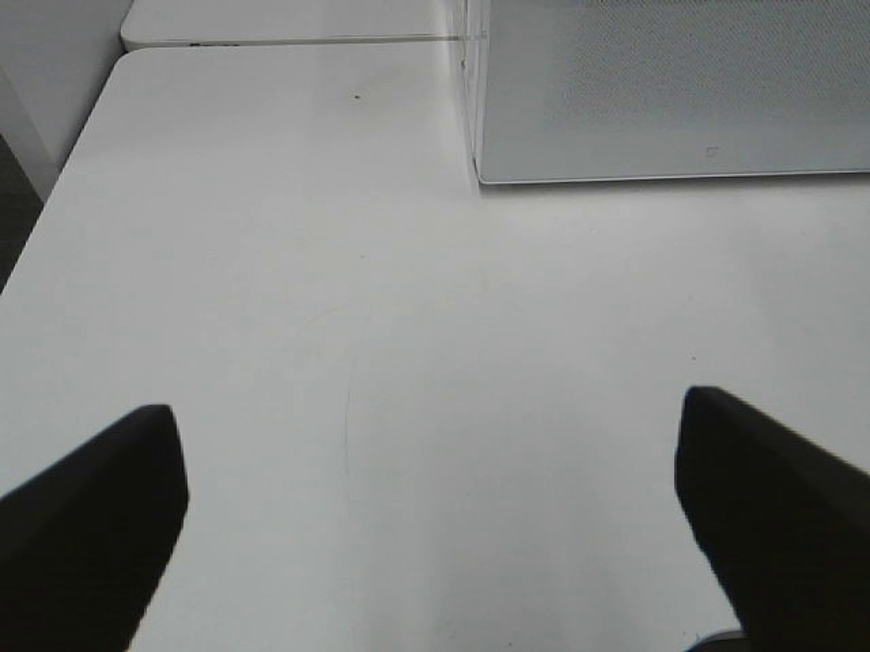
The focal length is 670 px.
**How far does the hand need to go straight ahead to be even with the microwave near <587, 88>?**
388mm.

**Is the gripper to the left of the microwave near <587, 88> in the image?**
Yep.

